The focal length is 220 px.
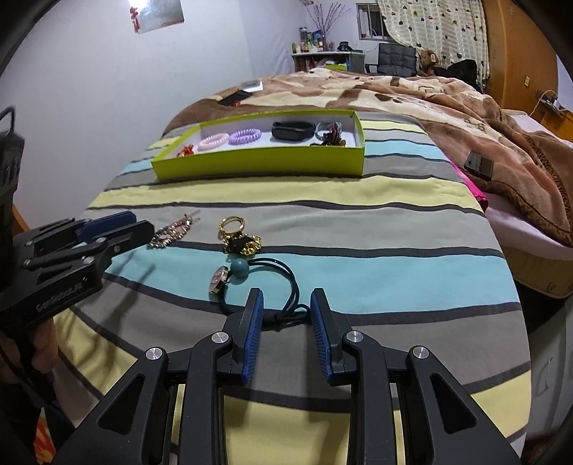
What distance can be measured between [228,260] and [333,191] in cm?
11.3

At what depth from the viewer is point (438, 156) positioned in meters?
0.230

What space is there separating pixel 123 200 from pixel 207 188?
159 mm

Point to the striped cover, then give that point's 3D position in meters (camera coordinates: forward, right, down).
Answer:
(394,229), at (0.159, 0.086, -0.009)

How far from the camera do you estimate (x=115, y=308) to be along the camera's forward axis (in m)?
0.136

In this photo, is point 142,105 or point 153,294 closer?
point 153,294

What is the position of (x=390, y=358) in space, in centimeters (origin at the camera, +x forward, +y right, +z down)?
(6.8, 4.0, 4.5)

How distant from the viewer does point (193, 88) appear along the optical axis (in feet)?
4.298

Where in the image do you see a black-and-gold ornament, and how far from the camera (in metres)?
(245,245), 0.158 metres

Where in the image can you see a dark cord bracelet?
[282,286]

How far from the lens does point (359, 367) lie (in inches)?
2.40

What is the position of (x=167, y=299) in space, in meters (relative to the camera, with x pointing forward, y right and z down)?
(0.142, -0.087, 0.043)

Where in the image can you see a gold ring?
(233, 225)

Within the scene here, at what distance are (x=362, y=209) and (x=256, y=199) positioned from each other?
0.097 meters

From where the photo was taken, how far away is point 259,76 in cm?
173.9

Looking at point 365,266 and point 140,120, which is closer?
point 365,266

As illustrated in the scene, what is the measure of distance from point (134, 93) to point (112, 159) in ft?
1.572

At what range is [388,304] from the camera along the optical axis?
0.120m

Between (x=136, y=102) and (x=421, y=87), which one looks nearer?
(x=421, y=87)

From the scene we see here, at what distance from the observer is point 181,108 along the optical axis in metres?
1.321

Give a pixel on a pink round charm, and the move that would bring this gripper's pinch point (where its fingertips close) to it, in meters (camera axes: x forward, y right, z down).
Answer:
(219, 281), offset (0.007, -0.043, -0.010)

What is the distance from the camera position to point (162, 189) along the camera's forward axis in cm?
25.5

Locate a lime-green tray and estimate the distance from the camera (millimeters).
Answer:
(258,165), 229 millimeters
